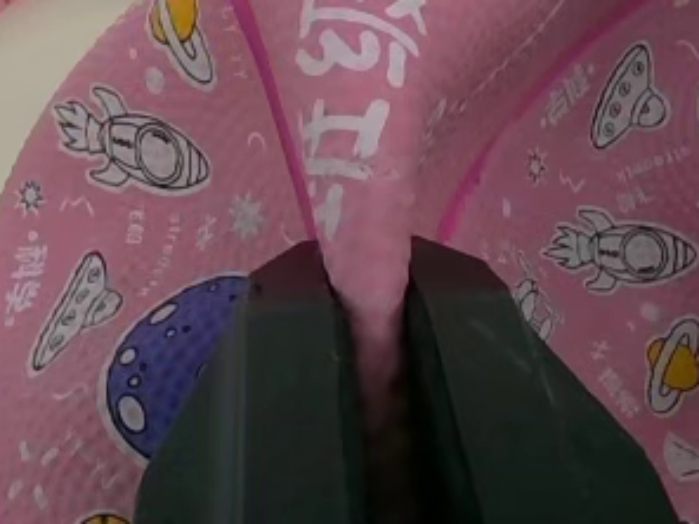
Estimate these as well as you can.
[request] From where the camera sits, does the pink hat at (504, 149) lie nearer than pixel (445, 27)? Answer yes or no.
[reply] No
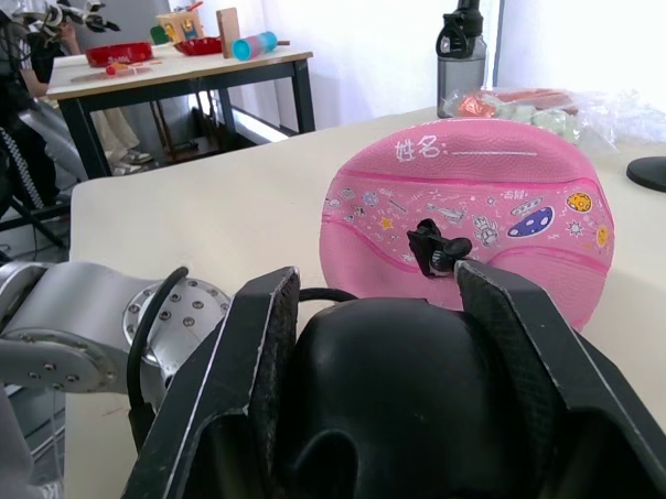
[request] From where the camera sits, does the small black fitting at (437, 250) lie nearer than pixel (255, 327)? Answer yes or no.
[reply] No
